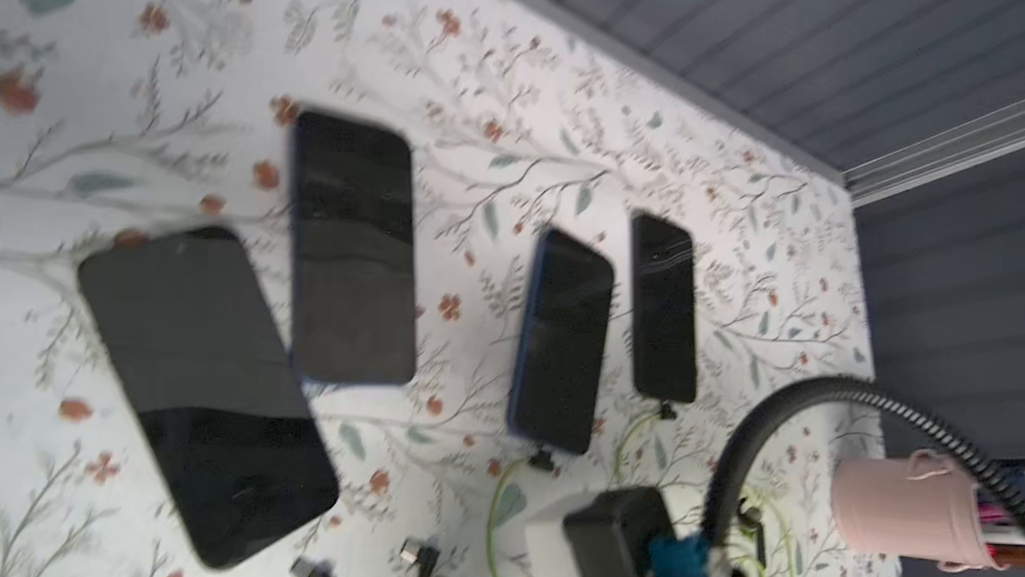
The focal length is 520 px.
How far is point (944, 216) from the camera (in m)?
0.658
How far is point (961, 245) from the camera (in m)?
0.640
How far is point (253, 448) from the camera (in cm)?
25.5
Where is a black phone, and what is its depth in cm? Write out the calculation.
Pixel: (664, 333)
Opposite edges: (661, 219), (665, 400)
Span in the image = sqrt((665 - 661)^2 + (400 - 219)^2) = 181 px
Physical span ≈ 14.6 cm
Distance from the camera = focal length * physical span / span in the image = 520 * 14.6 / 181 = 41.9 cm
